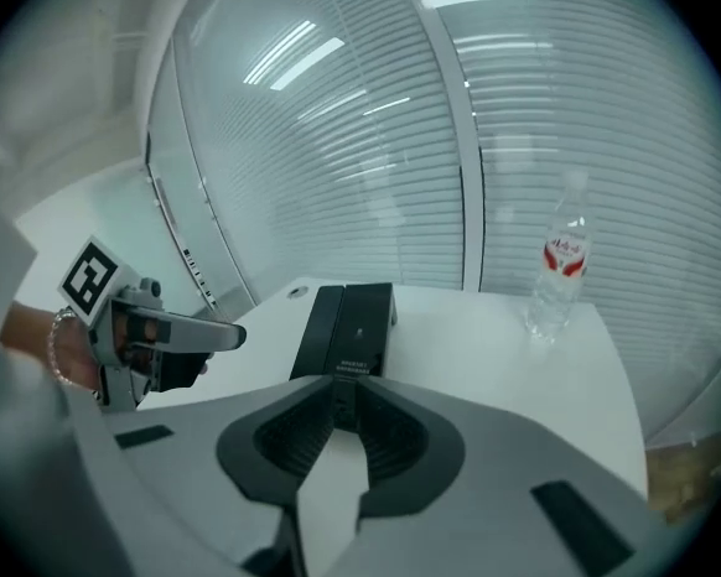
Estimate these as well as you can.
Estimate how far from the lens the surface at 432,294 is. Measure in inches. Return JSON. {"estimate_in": 15.5}
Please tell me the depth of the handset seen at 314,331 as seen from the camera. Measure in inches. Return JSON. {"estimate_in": 9.9}
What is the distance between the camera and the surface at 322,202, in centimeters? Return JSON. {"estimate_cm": 48.3}
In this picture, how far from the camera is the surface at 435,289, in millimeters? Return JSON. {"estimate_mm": 408}
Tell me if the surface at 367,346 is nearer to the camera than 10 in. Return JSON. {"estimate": true}
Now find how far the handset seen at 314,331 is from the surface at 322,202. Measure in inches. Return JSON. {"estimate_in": 14.9}
